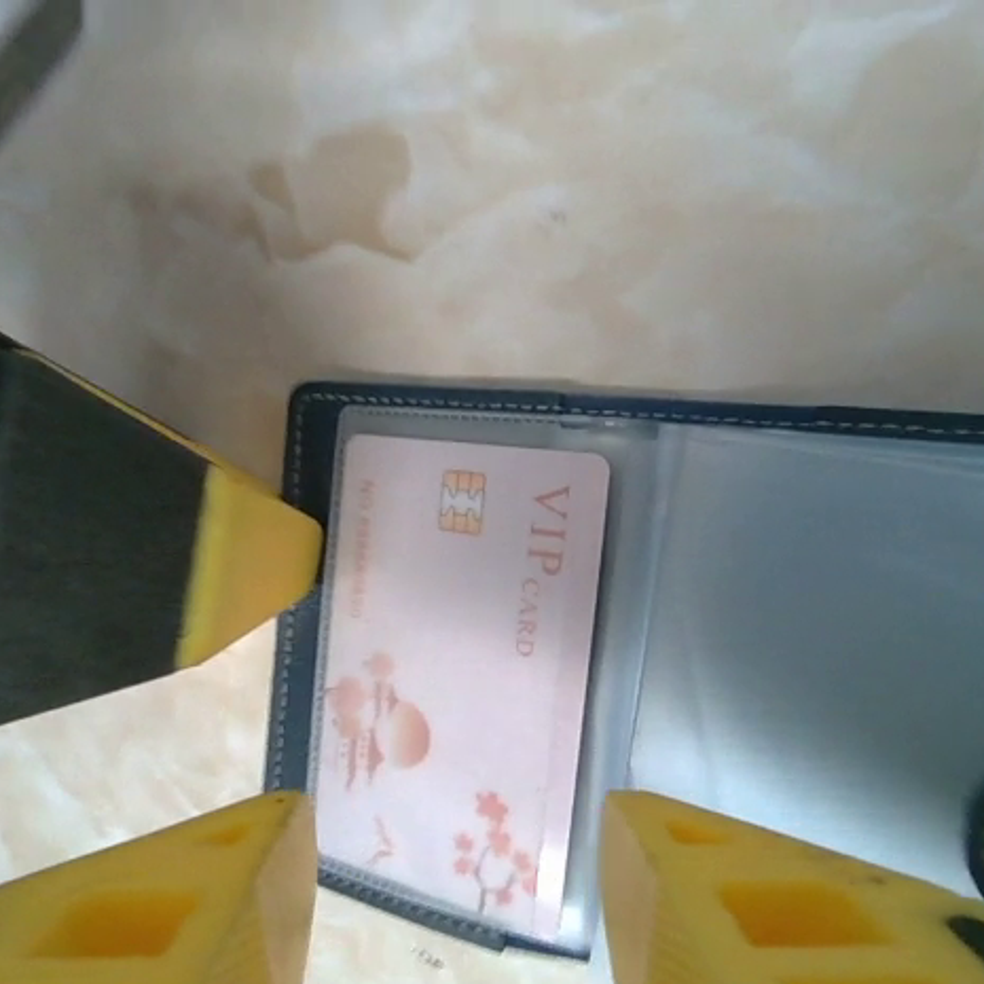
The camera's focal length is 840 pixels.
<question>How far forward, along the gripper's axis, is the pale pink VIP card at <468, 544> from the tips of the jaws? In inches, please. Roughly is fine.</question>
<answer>Something like 3 in.</answer>
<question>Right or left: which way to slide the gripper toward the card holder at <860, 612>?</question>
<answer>My answer: right.</answer>
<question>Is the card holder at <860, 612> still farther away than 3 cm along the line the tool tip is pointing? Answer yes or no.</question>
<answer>Yes.</answer>
